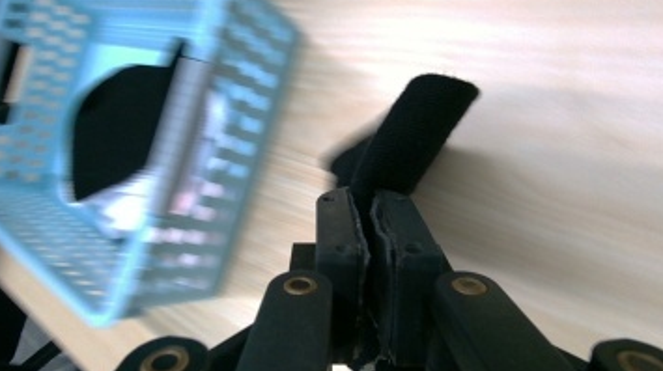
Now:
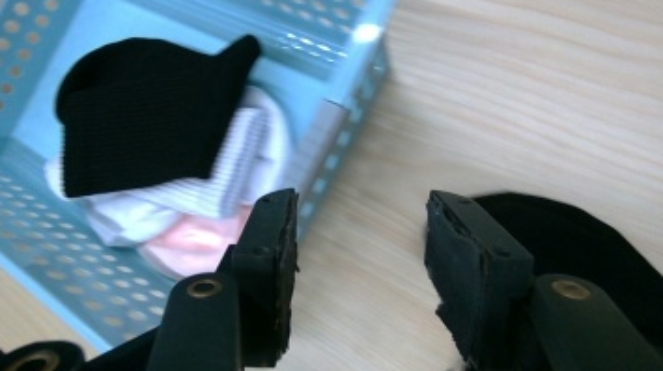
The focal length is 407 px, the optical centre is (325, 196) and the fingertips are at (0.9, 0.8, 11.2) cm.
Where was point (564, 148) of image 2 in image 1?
[458, 60]
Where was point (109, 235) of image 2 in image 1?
[108, 229]
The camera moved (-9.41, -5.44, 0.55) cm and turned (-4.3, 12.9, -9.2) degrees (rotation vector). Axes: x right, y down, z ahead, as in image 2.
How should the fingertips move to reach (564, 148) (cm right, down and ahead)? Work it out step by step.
Same point in image 1: (458, 60)
Lens distortion: small
Without the rotation = (458, 60) rotated by (4.3, -12.9, 9.2) degrees = (386, 49)
Parallax in x = 386 − 564 = -178 px
Pixels from centre = 386 − 325 = 61 px
Depth = (focal length × move right − pixels from centre × move ahead) / parallax = (407 × (-9.41) − 61 × 0.55) / (-178) = (-3829.87 − 33.55) / (-178) = -3863.42 / (-178) = 21.7 cm
Right of the camera ≈ 12.9 cm
Down from the camera ≈ -2.6 cm
Offset = (right, down, depth) − fingertips = (12.9, -2.6, 21.7) − (0.9, 0.8, 11.2) = (12.0, -3.4, 10.5) cm
Between the fingers? no
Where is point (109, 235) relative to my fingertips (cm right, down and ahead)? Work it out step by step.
Same point in image 1: (108, 229)
Lens distortion: small
Without the rotation = (108, 229) rotated by (4.3, -12.9, 9.2) degrees = (-28, 152)
Parallax in x = -28 − 109 = -137 px
Pixels from centre = -28 − 325 = -353 px
Depth = (focal length × move right − pixels from centre × move ahead) / parallax = (407 × (-9.41) − (-353) × 0.55) / (-137) = (-3829.87 − (-194.15)) / (-137) = -3635.72 / (-137) = 26.5 cm
Right of the camera = (x − centre x) × depth / focal length = (109 − 325) × 26.5 / 407 = -14.1 cm
Down from the camera = (y − centre y) × depth / focal length = (235 − 196) × 26.5 / 407 = 2.5 cm
Offset = (right, down, depth) − fingertips = (-14.1, 2.5, 26.5) − (0.9, 0.8, 11.2) = (-15.0, 1.7, 15.3) cm
Between the fingers? no
